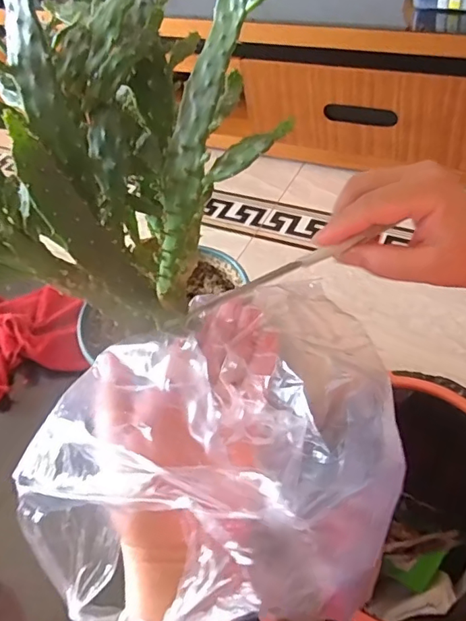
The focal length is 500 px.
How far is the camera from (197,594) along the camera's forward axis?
0.228 meters

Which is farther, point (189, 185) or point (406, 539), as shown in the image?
point (406, 539)

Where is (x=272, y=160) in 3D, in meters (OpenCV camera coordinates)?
(0.125, -0.466, 1.440)

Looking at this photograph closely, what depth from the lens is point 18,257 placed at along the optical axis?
0.962ft

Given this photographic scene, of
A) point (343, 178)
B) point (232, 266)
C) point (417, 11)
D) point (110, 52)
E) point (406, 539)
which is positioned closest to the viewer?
point (110, 52)

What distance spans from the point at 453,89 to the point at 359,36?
0.257 meters

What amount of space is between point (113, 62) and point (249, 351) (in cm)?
19.7

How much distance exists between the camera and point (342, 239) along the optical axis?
12.16 inches

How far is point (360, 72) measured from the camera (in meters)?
1.095

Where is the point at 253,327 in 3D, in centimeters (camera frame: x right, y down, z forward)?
(1.6, 0.6, 33.7)

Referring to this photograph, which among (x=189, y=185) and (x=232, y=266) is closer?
(x=189, y=185)

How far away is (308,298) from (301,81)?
1.021 metres

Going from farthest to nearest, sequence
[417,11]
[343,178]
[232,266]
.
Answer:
[343,178] → [417,11] → [232,266]

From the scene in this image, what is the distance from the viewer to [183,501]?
220 millimetres

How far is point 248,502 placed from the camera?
0.705ft

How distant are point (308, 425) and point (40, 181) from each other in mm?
191

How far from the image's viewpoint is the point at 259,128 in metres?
1.416

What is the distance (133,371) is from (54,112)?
0.488ft

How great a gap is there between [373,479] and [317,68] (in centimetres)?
112.4

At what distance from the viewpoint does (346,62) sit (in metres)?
1.093

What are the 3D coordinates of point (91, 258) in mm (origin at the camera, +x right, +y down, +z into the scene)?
(-74, -32, 278)

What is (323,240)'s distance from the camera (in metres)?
0.315
